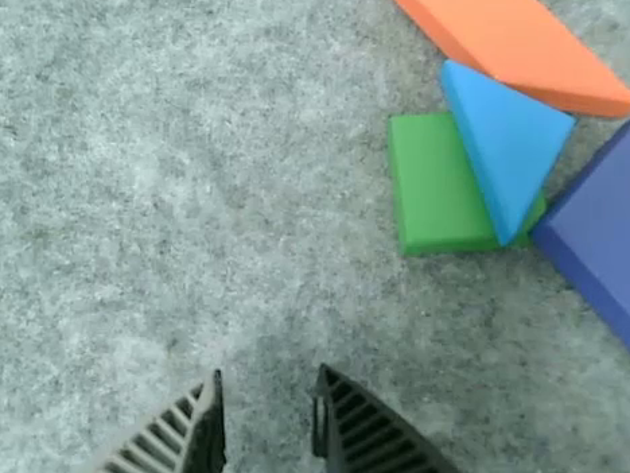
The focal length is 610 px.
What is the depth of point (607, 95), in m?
0.142
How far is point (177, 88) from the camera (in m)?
0.164
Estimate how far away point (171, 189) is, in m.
0.158
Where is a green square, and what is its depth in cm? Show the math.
Pixel: (432, 183)
Edges: (437, 113), (450, 251)
Span in the image = sqrt((450 - 437)^2 + (251 - 113)^2) = 139 px
True span: about 3.4 cm
Depth = focal length * true span / span in the image = 610 * 3.4 / 139 = 14.9 cm
